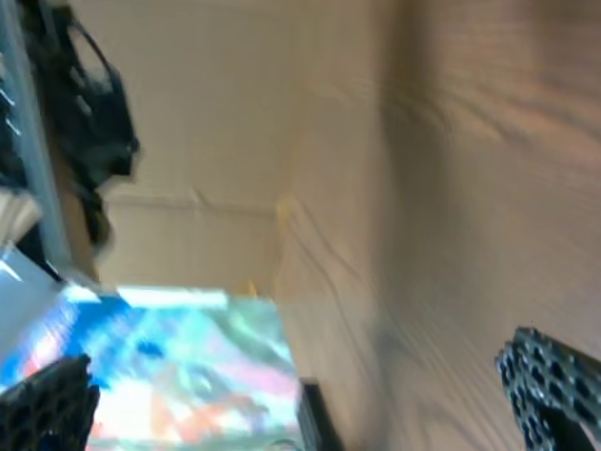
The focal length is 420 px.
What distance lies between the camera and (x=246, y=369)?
1050mm

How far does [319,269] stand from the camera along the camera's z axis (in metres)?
0.61

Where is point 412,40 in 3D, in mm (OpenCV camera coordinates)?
(102, -169, 384)

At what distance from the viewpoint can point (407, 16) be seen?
0.40 metres

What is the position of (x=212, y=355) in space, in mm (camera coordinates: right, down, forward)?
(-216, 317, 1014)

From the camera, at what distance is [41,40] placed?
287 millimetres

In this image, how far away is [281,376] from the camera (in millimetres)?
1079

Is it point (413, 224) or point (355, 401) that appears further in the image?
point (355, 401)

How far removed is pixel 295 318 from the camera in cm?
74.0

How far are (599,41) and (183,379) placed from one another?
1.04 meters

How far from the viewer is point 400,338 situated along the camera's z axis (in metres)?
0.37

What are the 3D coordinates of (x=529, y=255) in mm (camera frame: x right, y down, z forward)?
(127, 17, 238)

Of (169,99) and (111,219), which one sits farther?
(111,219)

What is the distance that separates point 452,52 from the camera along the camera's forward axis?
0.32m

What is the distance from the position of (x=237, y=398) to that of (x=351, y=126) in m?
0.83

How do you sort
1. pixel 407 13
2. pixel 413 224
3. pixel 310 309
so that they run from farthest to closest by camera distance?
pixel 310 309, pixel 407 13, pixel 413 224

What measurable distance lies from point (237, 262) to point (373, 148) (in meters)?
0.54

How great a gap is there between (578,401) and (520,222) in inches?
7.62

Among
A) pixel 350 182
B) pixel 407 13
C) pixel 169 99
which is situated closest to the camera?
pixel 407 13

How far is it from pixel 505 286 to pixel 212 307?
800 millimetres

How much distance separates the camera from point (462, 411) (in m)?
0.29

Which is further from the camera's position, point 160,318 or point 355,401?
point 160,318

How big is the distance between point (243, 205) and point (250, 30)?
335mm
